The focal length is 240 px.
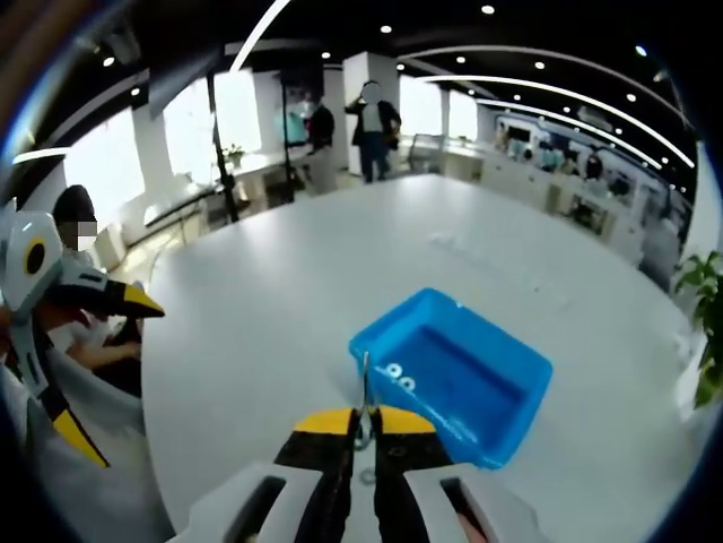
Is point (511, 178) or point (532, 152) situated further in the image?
point (532, 152)

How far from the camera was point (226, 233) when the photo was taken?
1.883ft

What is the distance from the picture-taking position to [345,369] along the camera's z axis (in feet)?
0.841

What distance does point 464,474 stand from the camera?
0.049 metres

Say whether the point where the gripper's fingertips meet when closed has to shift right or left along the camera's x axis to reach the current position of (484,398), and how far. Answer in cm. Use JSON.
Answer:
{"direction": "right", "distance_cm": 12.4}

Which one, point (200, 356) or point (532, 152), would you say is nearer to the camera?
point (200, 356)

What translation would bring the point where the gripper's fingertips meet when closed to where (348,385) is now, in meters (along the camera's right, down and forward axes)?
(-0.021, 0.040, 0.116)

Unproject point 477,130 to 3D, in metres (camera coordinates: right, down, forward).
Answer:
(2.450, -3.448, 3.966)

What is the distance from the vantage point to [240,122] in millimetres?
2484

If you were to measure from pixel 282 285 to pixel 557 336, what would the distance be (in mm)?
442

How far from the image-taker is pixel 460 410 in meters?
0.209

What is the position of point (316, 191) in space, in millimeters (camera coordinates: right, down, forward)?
(-474, -973, 2227)

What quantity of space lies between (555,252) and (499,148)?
419.8cm

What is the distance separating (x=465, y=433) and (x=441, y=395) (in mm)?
51

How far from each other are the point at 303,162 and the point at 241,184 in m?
0.783

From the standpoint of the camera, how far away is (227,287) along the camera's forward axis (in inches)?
14.82

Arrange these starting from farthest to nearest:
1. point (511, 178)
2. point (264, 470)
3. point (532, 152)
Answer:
1. point (532, 152)
2. point (511, 178)
3. point (264, 470)

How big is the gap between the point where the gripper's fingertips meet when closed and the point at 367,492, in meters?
0.116

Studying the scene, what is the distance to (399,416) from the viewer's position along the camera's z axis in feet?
0.288

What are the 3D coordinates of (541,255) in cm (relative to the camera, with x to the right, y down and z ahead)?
(41.8, -8.1, 45.2)

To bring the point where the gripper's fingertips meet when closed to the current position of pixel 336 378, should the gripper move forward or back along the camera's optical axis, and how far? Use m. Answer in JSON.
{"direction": "forward", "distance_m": 0.122}

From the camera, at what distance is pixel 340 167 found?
11.924ft

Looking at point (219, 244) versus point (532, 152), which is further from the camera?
point (532, 152)

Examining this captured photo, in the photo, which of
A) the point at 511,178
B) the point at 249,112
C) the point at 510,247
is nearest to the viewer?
the point at 510,247

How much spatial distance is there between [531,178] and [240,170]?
105.98 inches

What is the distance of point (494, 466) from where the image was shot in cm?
12.3

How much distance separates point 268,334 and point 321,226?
1.085 feet
